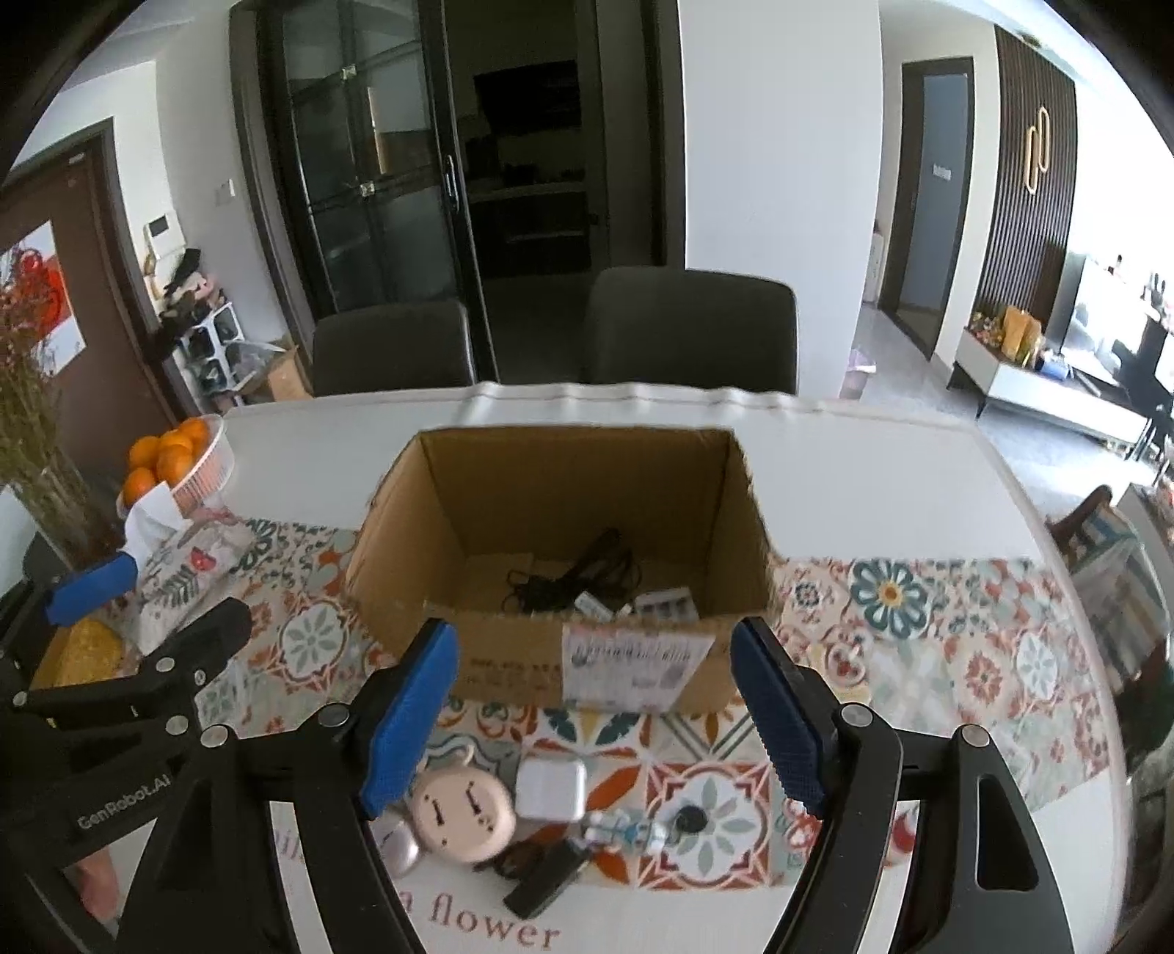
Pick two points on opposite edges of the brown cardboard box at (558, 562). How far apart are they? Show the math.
Physical size ≈ 19.5 cm
Opposite edges: (554, 706), (563, 426)
Size in the image = √((563 - 554)² + (706 - 426)²) = 280 px
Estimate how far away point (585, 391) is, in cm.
62.8
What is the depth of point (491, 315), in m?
2.717
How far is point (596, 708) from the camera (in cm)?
30.2
